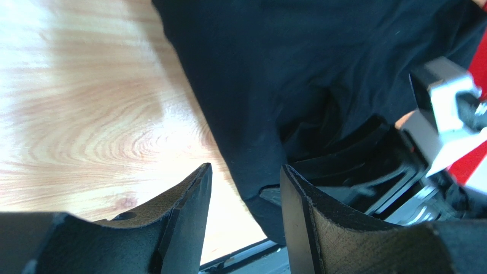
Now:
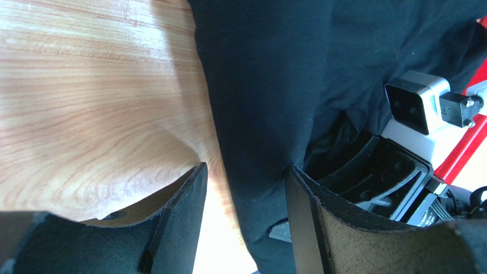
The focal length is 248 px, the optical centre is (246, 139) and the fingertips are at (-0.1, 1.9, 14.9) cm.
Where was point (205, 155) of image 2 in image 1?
[196, 124]
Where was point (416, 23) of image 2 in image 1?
[393, 3]
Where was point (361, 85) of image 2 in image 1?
[340, 63]
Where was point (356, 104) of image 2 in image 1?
[337, 81]
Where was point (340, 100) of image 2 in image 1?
[321, 77]
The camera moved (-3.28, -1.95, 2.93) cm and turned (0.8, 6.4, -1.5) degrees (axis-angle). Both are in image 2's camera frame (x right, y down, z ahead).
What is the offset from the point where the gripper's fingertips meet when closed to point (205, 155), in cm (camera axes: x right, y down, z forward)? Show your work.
In image 1: (196, 124)
Lens distortion: small
Corrected for the turn = (196, 124) rotated by (-0.8, -6.4, 1.5) degrees = (167, 125)
Shift in x = 167 - 205 = -38 px
Pixels from centre = 167 - 246 = -79 px
Depth = (focal length * move right - pixels from centre * move ahead) / shift = (248 * (-3.28) - (-79) * 2.93) / (-38) = (-813.44 - (-231.47)) / (-38) = -581.97 / (-38) = 15.3 cm
Right of the camera = (x - centre x) * depth / focal length = (205 - 246) * 15.3 / 248 = -2.5 cm
Down from the camera = (y - centre y) * depth / focal length = (155 - 139) * 15.3 / 248 = 1.0 cm
From the fingertips = (right, down, depth) - fingertips = (-2.5, 1.0, 15.3) - (-0.1, 1.9, 14.9) = (-2.4, -0.9, 0.4) cm
Would the fingertips close on that exact spot? maybe
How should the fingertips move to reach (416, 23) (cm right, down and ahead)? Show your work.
In image 1: (393, 3)
Lens distortion: small
Corrected for the turn = (393, 3) rotated by (-0.8, -6.4, 1.5) degrees = (360, 18)
Shift in x = 360 - 416 = -56 px
Pixels from centre = 360 - 246 = 114 px
Depth = (focal length * move right - pixels from centre * move ahead) / shift = (248 * (-3.28) - 114 * 2.93) / (-56) = (-813.44 - 334.02) / (-56) = -1147.46 / (-56) = 20.5 cm
Right of the camera ≈ 14.2 cm
Down from the camera ≈ -9.8 cm
From the fingertips = (right, down, depth) - fingertips = (14.2, -9.8, 20.5) - (-0.1, 1.9, 14.9) = (14.3, -11.7, 5.6) cm
Would the fingertips close on that exact spot? no
